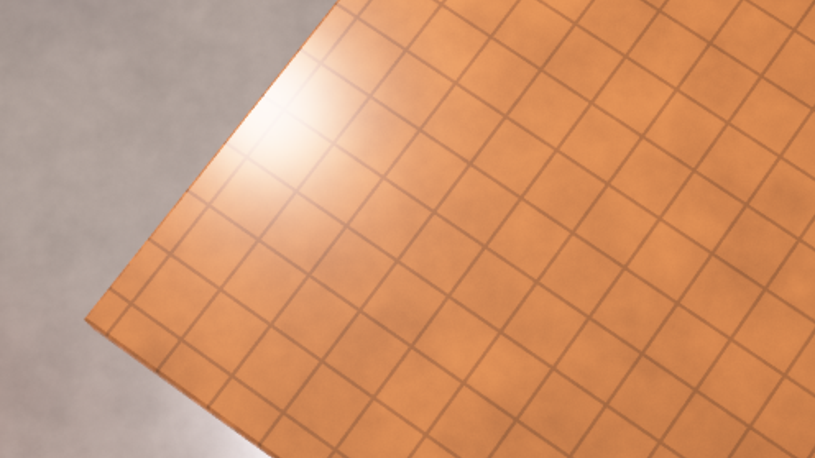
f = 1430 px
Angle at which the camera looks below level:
72°
